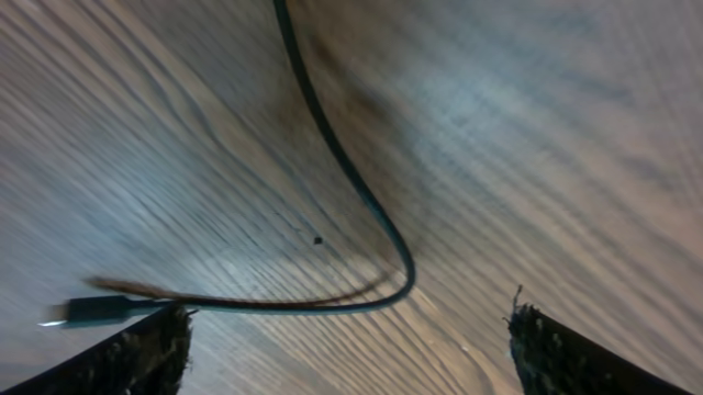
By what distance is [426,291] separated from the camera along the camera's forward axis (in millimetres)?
171

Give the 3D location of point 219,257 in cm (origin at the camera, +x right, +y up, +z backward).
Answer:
(-6.0, -2.6, -15.9)

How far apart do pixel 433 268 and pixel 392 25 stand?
10.5 cm

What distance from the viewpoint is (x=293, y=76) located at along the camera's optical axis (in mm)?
132

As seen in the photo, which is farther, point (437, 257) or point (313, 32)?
point (437, 257)

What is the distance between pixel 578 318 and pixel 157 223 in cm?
20.8

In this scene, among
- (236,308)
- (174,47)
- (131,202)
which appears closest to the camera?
(174,47)

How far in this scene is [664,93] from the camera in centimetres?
14.0

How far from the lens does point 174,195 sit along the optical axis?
0.484 feet

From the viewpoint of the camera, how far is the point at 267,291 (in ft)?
0.549

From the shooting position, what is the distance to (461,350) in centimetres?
18.7

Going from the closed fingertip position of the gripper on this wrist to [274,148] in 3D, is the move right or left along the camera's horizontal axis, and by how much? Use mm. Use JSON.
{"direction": "left", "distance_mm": 30}

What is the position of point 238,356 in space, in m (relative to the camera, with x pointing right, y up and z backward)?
(-0.058, -0.081, -0.181)

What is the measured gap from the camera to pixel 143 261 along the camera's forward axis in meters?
0.159

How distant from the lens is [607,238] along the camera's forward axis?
16.5 cm

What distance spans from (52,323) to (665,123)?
0.288 metres

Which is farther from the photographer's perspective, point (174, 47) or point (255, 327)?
point (255, 327)

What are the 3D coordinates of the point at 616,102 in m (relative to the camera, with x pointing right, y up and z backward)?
(0.105, 0.038, -0.141)

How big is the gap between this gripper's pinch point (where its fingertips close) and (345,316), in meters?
0.083

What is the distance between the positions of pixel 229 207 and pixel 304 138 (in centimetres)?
4.4

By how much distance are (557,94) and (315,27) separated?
3.79 inches

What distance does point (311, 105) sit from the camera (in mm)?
136

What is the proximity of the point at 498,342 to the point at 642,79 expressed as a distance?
13.6cm

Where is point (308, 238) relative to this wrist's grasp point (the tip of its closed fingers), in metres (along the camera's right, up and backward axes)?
(-0.019, 0.016, -0.062)

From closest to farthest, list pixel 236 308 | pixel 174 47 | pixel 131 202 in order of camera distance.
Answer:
pixel 174 47 < pixel 131 202 < pixel 236 308

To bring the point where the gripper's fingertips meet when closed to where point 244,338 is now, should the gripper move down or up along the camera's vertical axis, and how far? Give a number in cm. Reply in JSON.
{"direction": "down", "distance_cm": 3.6}
